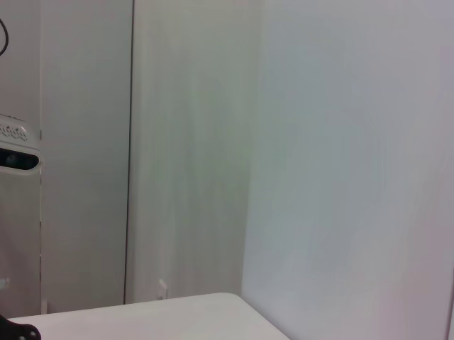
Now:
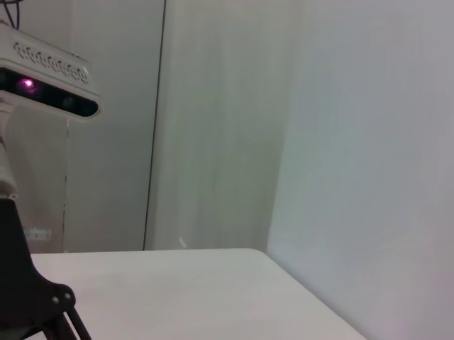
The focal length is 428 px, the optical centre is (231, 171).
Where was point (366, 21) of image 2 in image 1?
[313, 70]
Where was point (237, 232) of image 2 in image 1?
[214, 272]
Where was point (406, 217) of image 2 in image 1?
[365, 257]
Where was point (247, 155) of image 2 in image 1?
[218, 194]
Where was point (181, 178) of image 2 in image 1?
[158, 218]
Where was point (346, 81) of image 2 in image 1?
[301, 126]
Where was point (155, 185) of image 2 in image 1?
[133, 225]
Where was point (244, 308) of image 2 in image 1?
out of view
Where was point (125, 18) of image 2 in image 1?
[93, 63]
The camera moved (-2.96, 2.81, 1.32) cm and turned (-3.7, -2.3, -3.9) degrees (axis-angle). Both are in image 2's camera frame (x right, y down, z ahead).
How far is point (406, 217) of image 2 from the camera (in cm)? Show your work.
In image 1: (365, 257)
Lens distortion: small
Without the rotation = (365, 257) rotated by (3.7, 2.3, 3.9) degrees = (377, 239)
Disparity in x = 377 − 406 = -29 px
Pixels from centre = 377 − 231 = 146 px
Depth = (focal length × move right − pixels from centre × move ahead) ÷ disparity = (428 × (-2.96) − 146 × 1.32) ÷ (-29) = (-1266.88 − 192.72) ÷ (-29) = -1459.6 ÷ (-29) = 50.3 cm
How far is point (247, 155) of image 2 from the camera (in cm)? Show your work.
In image 1: (218, 194)
Lens distortion: small
Without the rotation = (218, 194) rotated by (3.7, 2.3, 3.9) degrees = (235, 166)
Disparity in x = 235 − 247 = -12 px
Pixels from centre = 235 − 231 = 4 px
Depth = (focal length × move right − pixels from centre × move ahead) ÷ disparity = (428 × (-2.96) − 4 × 1.32) ÷ (-12) = (-1266.88 − 5.28) ÷ (-12) = -1272.16 ÷ (-12) = 106.0 cm
